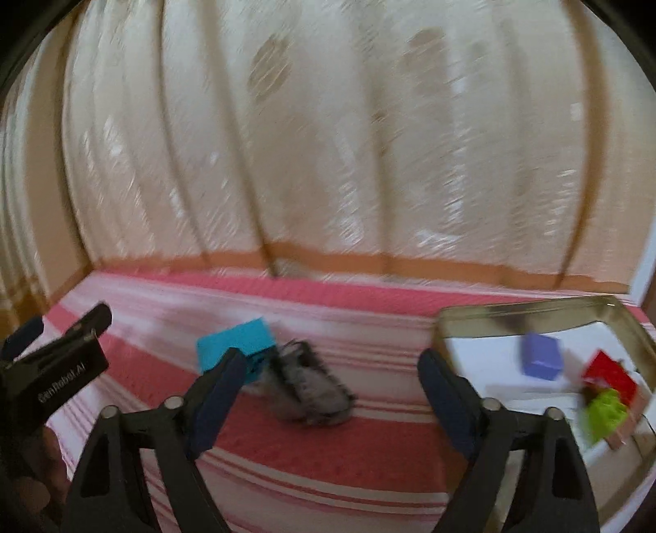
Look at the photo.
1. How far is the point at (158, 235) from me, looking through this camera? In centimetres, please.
Roughly 32.2 centimetres.
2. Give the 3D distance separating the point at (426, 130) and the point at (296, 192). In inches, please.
Roughly 6.3 inches.
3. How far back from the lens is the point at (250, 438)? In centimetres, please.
Roughly 14.5 centimetres.
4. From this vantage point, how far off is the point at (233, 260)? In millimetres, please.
Roughly 322 millimetres.
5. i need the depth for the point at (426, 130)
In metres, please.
Roughly 0.207 metres.
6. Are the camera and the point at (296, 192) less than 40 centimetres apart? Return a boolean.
True
